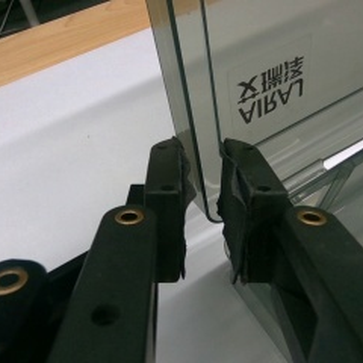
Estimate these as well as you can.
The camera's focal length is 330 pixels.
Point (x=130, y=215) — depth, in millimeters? About 77 millimeters.
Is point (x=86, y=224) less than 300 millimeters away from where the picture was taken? Yes.
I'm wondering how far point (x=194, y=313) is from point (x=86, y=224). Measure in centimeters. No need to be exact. About 6 centimeters.
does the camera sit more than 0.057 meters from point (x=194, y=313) Yes.
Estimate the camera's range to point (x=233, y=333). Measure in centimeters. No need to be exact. About 12 centimeters.
